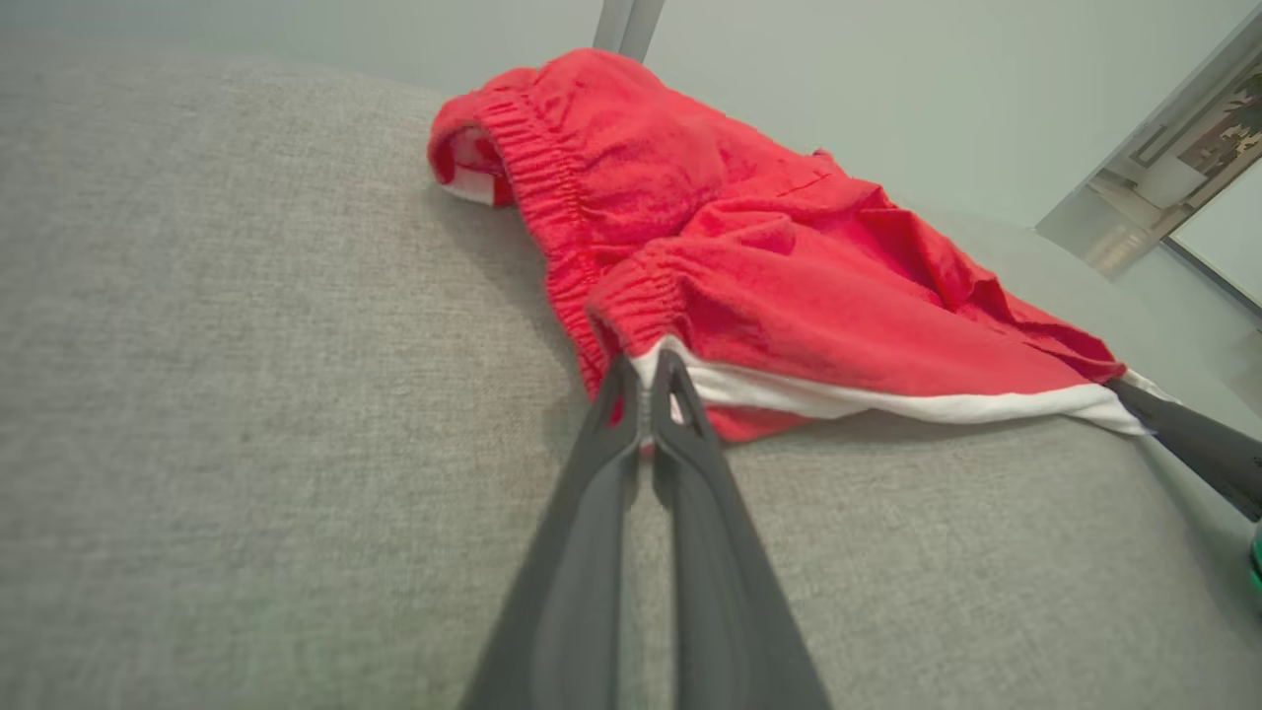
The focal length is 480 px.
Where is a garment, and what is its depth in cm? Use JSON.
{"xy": [737, 257], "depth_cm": 12.8}
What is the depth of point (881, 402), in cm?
15.1
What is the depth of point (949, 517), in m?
0.152
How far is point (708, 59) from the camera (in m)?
0.577
